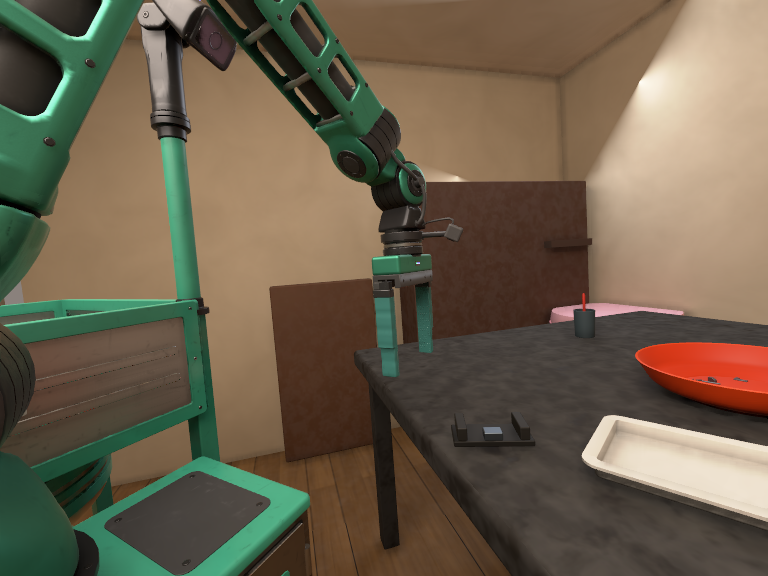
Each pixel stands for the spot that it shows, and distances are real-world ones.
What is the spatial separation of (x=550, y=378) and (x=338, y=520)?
1094mm

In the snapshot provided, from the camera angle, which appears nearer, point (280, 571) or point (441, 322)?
point (280, 571)

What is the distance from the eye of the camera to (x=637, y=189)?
193.1cm

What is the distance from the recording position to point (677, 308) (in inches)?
70.36

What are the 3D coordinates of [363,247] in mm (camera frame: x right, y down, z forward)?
(-121, -240, 2063)

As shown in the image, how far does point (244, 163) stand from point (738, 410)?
204.9cm

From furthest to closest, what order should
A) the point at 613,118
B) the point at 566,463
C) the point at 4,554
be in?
the point at 613,118
the point at 566,463
the point at 4,554

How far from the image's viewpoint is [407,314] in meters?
2.034

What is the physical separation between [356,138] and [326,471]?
5.732 feet

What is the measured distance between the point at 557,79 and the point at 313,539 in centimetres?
297.6

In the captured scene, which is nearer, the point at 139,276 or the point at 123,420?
the point at 123,420

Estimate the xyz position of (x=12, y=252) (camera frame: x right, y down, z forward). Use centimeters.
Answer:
(-23.0, -2.2, 21.6)

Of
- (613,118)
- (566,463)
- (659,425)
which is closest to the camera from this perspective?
(566,463)

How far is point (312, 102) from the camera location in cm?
44.0

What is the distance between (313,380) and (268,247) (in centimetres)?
76.7

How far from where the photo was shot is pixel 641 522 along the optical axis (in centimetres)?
39.4

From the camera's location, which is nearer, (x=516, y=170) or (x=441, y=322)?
(x=441, y=322)

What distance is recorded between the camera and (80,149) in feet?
5.454

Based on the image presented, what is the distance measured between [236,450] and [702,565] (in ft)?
6.709

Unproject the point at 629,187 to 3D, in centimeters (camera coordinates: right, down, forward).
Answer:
(139.1, -56.9, 197.4)

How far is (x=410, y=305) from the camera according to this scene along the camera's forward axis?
197.1cm

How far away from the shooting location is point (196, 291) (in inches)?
21.00

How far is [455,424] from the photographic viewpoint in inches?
24.26
